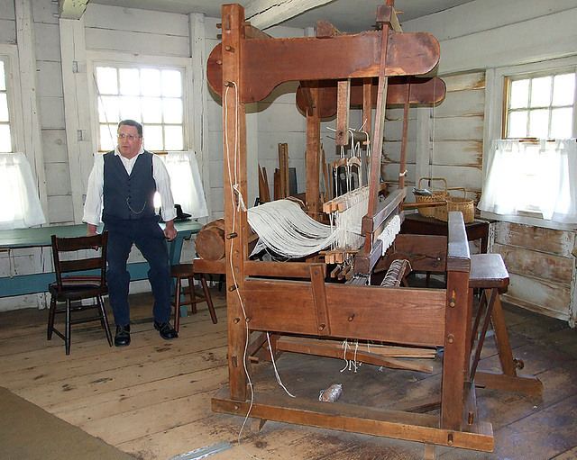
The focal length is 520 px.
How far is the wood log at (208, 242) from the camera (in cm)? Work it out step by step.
Endpoints: (213, 220), (213, 261)
Actual size ≈ 19.4 cm
Apparent size = 261 − 220 = 41 px
Distance = focal length × actual size ÷ apparent size = 520 × 19.4 ÷ 41 = 246.0 cm
